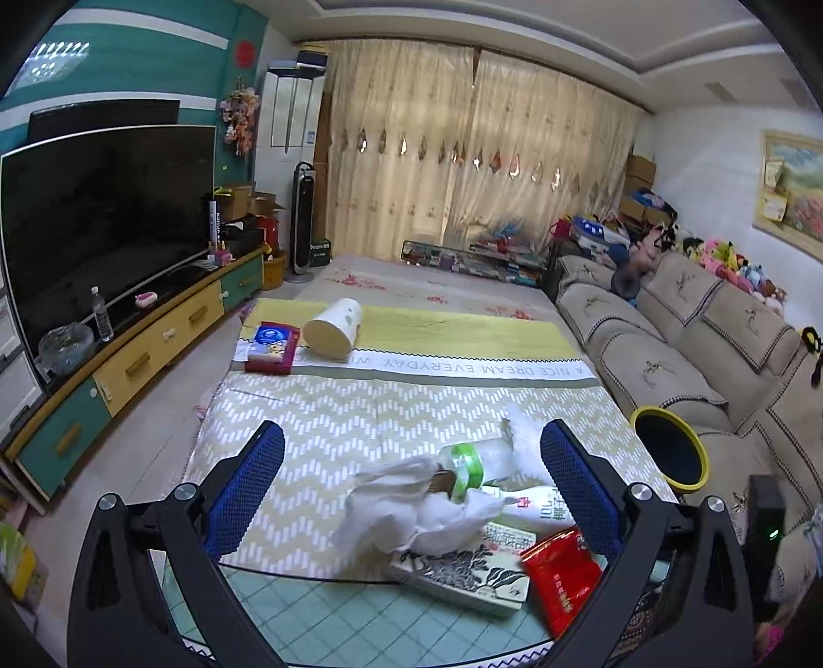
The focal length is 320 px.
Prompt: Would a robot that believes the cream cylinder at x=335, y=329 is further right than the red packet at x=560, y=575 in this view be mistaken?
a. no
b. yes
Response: b

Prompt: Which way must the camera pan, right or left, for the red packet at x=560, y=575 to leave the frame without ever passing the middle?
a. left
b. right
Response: a

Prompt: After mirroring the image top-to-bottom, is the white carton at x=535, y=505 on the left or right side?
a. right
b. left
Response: a

